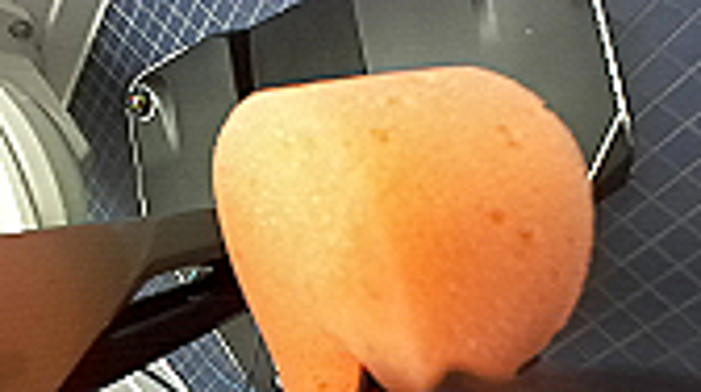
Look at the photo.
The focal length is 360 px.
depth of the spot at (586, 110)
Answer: Close to 0.335 m.
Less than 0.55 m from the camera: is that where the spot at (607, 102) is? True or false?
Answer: true
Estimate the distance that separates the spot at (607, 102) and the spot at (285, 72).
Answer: The distance is about 0.381 m.
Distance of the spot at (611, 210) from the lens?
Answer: I'd estimate 0.556 m.
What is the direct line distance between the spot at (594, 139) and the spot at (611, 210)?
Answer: Somewhere around 0.301 m.
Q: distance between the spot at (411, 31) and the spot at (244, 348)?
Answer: My estimate is 0.470 m.
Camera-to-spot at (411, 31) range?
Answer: Its depth is about 0.400 m.
